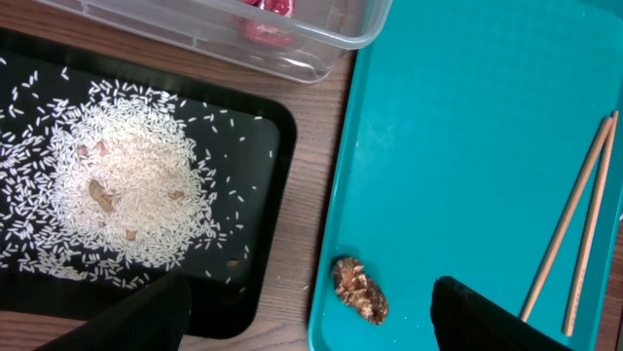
In the left-right direction, the black tray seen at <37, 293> is displaced from the claw by 0.214 m left.
In the left-right direction, the chopstick seen at <604, 162> is displaced from the claw by 0.307 m right.
In the wrist camera image, the vertical offset of the black tray from the gripper's pointing line is 0.118 m down.
Counting only the direction the gripper points, the chopstick seen at <604, 162> is ahead of the jaw tips by 0.232 m.
Along the gripper's pointing direction, the black tray lies ahead of the fingertips by 0.108 m.
